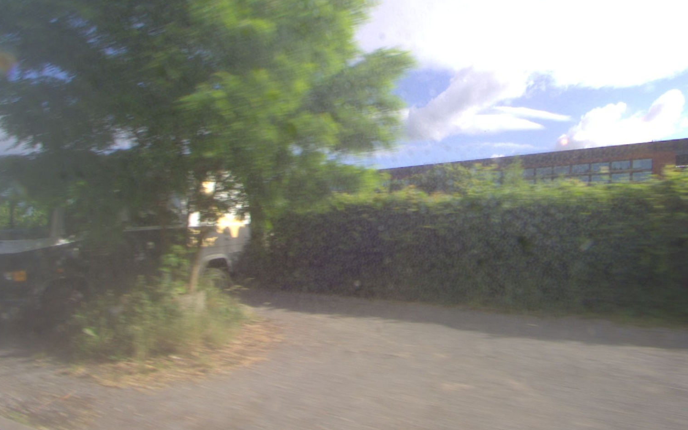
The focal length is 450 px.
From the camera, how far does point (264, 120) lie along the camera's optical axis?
15.4 feet

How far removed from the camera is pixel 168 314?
5.68 meters

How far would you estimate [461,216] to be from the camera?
29.2 ft

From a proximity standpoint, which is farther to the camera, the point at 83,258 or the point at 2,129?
the point at 83,258

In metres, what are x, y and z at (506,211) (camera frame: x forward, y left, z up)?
(8.64, -3.12, 0.07)

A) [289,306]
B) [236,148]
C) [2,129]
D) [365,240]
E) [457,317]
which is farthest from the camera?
[365,240]

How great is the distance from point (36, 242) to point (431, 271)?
6926 millimetres

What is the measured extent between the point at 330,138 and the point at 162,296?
295 centimetres

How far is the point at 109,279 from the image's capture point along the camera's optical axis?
265 inches

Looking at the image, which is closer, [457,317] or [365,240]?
[457,317]

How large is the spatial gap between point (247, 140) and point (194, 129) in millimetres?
678

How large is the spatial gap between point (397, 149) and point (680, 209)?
5.04 m

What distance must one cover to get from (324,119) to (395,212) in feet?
16.9

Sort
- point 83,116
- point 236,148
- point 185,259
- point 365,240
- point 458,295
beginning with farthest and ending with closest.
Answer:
point 365,240
point 458,295
point 185,259
point 83,116
point 236,148

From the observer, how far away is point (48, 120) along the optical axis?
17.9ft

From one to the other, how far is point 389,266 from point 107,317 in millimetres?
5833

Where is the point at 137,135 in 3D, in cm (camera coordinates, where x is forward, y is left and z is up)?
(674, 307, 113)

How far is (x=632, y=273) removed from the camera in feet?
25.0

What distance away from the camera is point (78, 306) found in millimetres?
5911

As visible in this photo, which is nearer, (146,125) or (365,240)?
(146,125)

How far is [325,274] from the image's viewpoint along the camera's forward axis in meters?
10.4

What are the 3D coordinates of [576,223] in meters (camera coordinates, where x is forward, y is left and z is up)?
(7.96, -4.11, -0.15)

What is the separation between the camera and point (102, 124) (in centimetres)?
644
